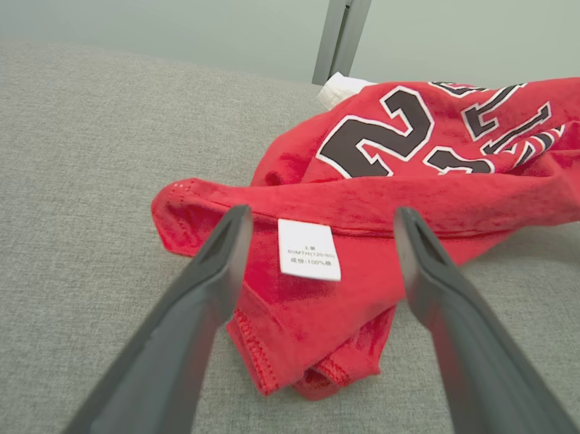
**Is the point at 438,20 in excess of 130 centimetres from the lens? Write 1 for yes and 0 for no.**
0

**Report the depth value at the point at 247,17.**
around 65.8 centimetres

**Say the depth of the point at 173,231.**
around 16.5 centimetres

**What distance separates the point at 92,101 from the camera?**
around 30.3 centimetres

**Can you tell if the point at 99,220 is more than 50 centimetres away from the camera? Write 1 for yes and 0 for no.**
0

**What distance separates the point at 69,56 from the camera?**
around 36.9 centimetres

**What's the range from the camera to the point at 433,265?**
around 8.1 centimetres

